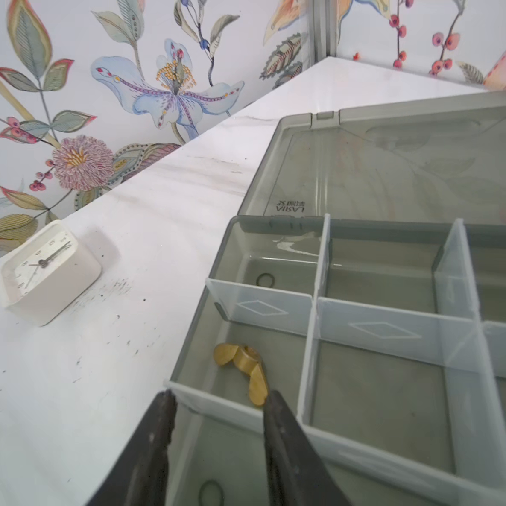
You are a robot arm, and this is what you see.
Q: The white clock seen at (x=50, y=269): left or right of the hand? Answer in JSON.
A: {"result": "left"}
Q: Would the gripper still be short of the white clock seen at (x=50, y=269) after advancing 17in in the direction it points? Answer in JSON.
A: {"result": false}
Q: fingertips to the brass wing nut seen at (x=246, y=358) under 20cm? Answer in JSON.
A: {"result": true}
